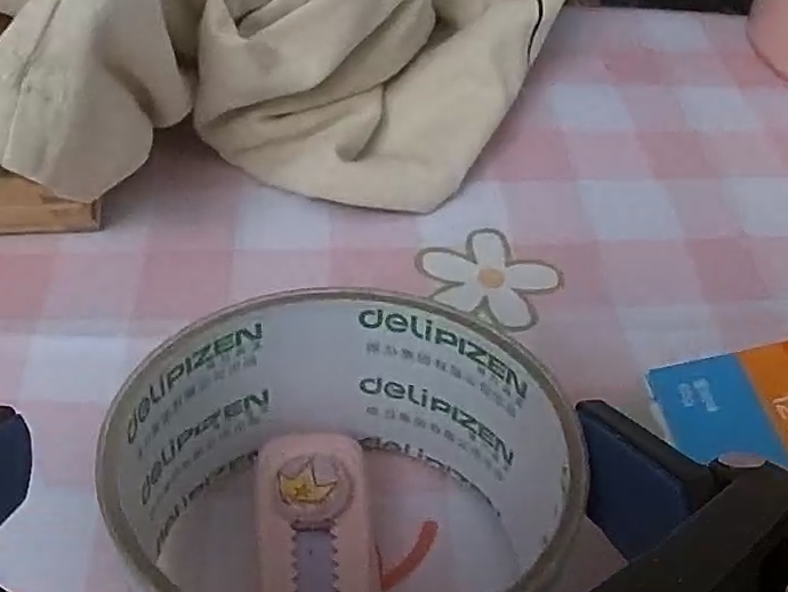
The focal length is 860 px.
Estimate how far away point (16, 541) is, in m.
0.176
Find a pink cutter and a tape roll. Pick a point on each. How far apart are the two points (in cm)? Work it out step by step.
Pink cutter: pixel (318, 544), depth ≈ 16.0 cm
Tape roll: pixel (340, 458), depth ≈ 17.6 cm
Difference in the image plane ≈ 1.4 cm
Depth difference = 17.6 - 16.0 = 1.6 cm
Straight-line distance = sqrt(difference in the image plane^2 + depth difference^2) = sqrt(1.4^2 + 1.6^2) = 2.1 cm
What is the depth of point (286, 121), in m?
0.253
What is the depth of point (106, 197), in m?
0.259
